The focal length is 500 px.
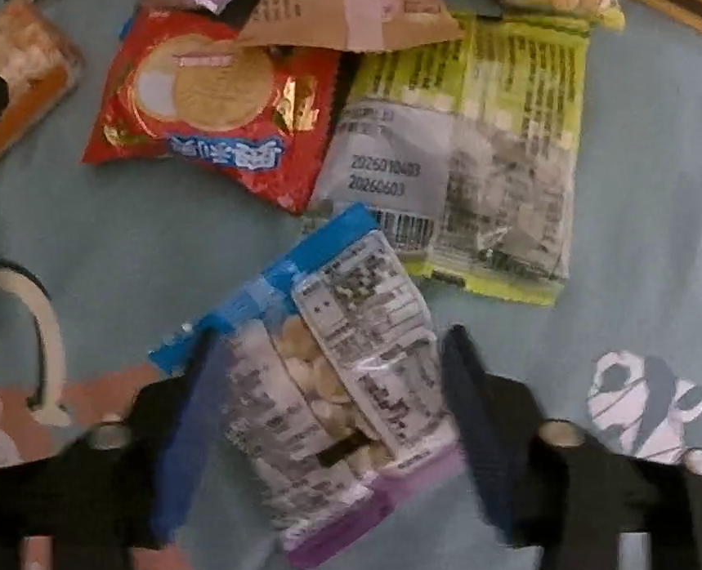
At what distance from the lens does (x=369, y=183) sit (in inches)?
5.56

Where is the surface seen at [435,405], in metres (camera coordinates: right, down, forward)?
(0.022, 0.032, 0.128)

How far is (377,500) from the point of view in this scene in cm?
12.8

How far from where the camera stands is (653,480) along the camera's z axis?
7.1cm

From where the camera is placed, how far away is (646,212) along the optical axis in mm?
144

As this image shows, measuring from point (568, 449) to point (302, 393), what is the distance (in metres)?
0.070

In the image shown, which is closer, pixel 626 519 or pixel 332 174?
pixel 626 519

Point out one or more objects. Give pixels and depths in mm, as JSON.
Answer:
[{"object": "blue-and-purple snack pack", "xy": [335, 398], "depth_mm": 126}, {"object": "green-edged pack", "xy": [482, 152], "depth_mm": 136}, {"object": "red biscuit pack", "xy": [212, 103], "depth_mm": 139}]

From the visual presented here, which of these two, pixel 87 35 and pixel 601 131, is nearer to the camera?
pixel 601 131

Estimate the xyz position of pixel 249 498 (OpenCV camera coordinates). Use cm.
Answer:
(-2.9, 6.4, 13.8)

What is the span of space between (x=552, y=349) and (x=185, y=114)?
5.11 inches

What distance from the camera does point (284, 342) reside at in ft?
0.415

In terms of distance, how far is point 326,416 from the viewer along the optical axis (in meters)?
0.126

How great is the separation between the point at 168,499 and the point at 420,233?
9.6 cm

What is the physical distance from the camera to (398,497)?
0.129 meters

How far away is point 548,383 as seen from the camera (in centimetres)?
13.8

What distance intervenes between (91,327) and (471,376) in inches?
4.70
